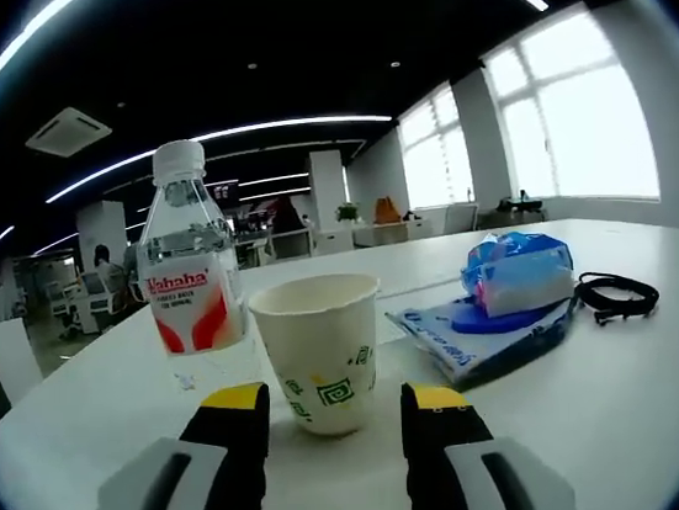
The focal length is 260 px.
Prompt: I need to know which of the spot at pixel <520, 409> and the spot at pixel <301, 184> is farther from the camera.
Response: spot at pixel <301, 184>

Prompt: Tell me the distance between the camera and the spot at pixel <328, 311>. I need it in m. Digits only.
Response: 0.108

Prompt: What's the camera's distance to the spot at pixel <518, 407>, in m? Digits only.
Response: 0.112

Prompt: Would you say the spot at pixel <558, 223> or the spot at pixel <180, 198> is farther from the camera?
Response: spot at pixel <558, 223>

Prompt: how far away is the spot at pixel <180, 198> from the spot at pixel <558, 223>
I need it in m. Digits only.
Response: 1.505

